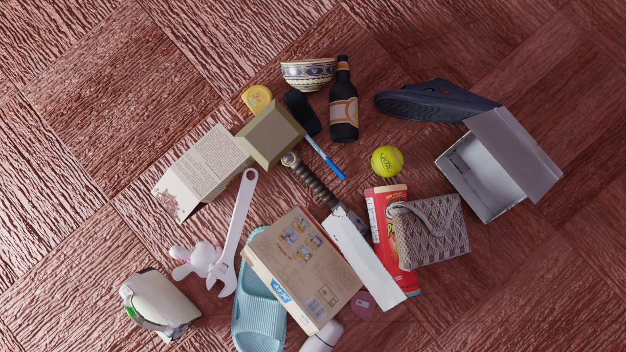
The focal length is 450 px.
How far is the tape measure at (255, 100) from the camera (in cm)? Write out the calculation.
Edge pixels: (246, 105), (268, 88)
Physical size across the line of sight ≈ 6.0 cm
Size in the image = √((268 − 246)² + (105 − 88)²) = 28 px
Distance = focal length × physical size ÷ size in the image = 450 × 6.0 ÷ 28 = 96.4 cm
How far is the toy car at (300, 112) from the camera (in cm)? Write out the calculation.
Edge pixels: (289, 90), (316, 134)
Physical size across the line of sight ≈ 10.9 cm
Size in the image = √((316 − 289)² + (134 − 90)²) = 52 px
Distance = focal length × physical size ÷ size in the image = 450 × 10.9 ÷ 52 = 94.3 cm
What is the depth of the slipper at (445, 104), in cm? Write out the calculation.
Edge pixels: (375, 96), (500, 105)
Physical size across the line of sight ≈ 25.5 cm
Size in the image = √((500 − 375)² + (105 − 96)²) = 125 px
Distance = focal length × physical size ÷ size in the image = 450 × 25.5 ÷ 125 = 91.8 cm
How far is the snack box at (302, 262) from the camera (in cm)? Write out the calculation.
Edge pixels: (268, 226), (339, 311)
Physical size across the line of sight ≈ 21.5 cm
Size in the image = √((339 − 268)² + (311 − 226)²) = 111 px
Distance = focal length × physical size ÷ size in the image = 450 × 21.5 ÷ 111 = 87.2 cm
